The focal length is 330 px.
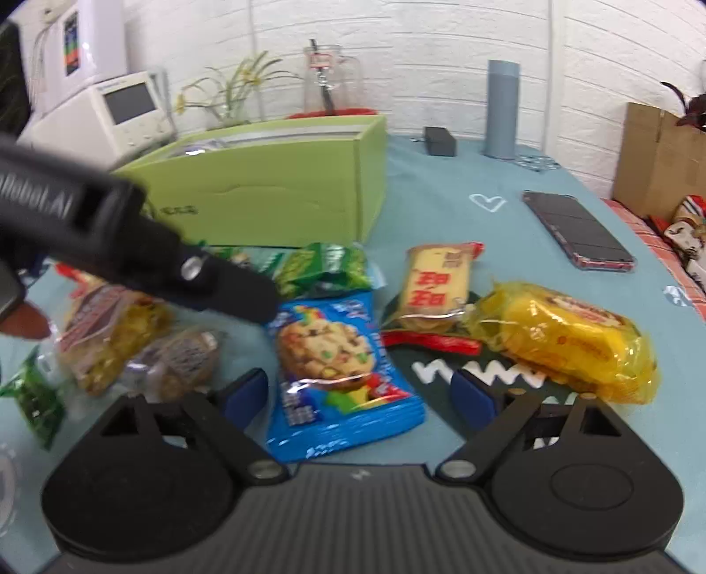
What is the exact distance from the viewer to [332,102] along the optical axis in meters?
0.590

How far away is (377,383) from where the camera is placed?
141 mm

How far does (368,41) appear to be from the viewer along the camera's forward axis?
55.4 cm

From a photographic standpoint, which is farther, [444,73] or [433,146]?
[444,73]

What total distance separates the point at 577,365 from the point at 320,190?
20.6 centimetres

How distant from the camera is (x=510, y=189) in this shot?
0.386 meters

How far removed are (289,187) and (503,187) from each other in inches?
11.28

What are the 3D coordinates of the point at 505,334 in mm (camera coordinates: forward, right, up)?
(155, 71, -20)

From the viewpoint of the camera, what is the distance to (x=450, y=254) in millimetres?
214

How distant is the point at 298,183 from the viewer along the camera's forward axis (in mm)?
236

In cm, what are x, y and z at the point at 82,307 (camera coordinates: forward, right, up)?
(16.7, -19.8, -0.9)

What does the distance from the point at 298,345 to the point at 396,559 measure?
0.399 ft

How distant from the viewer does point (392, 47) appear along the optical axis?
55.6cm

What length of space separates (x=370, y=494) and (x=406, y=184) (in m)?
0.385

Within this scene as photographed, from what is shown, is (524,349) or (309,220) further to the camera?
(309,220)

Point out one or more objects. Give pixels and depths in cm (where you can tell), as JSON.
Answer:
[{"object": "grey cylinder", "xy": [501, 115], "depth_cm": 47.7}, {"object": "blue cookie pack", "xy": [335, 361], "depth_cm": 14.5}, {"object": "phone", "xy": [578, 233], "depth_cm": 27.2}, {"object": "small black box", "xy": [438, 141], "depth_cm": 50.6}, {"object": "yellow pack", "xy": [569, 340], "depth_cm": 13.7}, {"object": "glass jug", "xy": [331, 84]}]

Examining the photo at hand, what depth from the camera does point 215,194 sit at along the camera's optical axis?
0.835 ft

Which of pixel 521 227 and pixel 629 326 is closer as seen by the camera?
pixel 629 326
